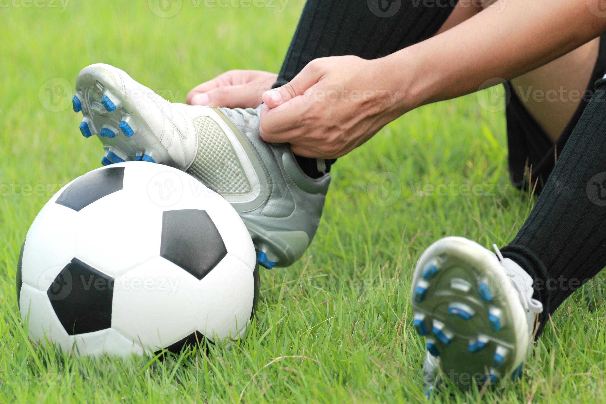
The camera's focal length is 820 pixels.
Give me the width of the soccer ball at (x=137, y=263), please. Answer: around 21.2 centimetres
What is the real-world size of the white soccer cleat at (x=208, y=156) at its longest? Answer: around 29.1 centimetres
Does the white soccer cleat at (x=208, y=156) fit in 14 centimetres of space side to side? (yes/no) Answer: yes
